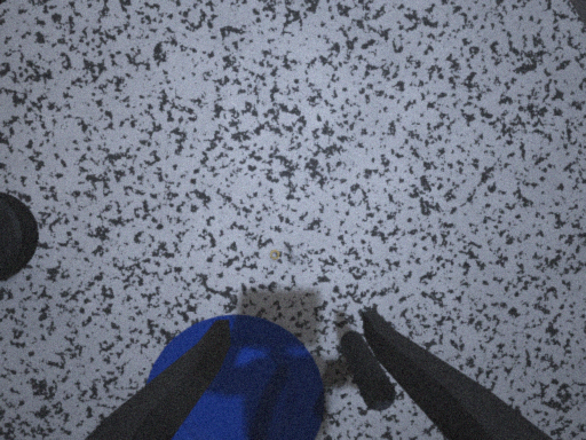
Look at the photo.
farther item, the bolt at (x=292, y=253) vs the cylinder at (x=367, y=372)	bolt
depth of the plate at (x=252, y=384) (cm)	27.0
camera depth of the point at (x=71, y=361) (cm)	26.7
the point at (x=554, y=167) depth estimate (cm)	27.9
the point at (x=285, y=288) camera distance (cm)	27.3
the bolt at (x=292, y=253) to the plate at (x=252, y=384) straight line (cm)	14.8
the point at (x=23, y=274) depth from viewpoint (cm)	26.2
